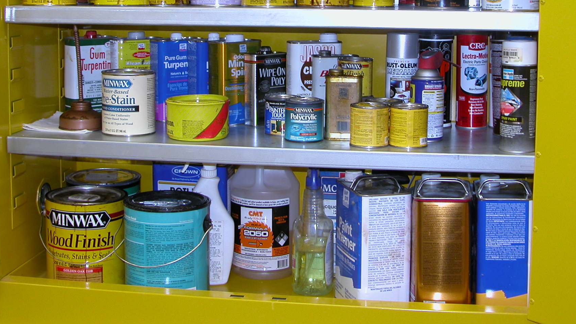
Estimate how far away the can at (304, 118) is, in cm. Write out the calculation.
Opposite edges: (304, 95), (304, 142)
Physical size ≈ 8.9 cm
Size in the image = 142 − 95 = 47 px
Focal length ≈ 880 px
Distance from the camera = focal length × physical size / size in the image = 880 × 8.9 / 47 = 166.6 cm
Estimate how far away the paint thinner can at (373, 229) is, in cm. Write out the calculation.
Opposite edges: (373, 174), (371, 300)
Physical size ≈ 24.8 cm
Size in the image = √((373 − 371)² + (300 − 174)²) = 126 px
Distance from the camera = focal length × physical size / size in the image = 880 × 24.8 / 126 = 173.2 cm
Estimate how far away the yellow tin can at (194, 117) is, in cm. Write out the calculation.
Opposite edges: (166, 117), (228, 117)
Physical size ≈ 12.3 cm
Size in the image = 228 − 166 = 62 px
Distance from the camera = focal length × physical size / size in the image = 880 × 12.3 / 62 = 174.6 cm
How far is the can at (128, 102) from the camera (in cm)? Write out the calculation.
Opposite edges: (128, 68), (128, 135)
Physical size ≈ 13.7 cm
Size in the image = 135 − 68 = 67 px
Distance from the camera = focal length × physical size / size in the image = 880 × 13.7 / 67 = 179.9 cm
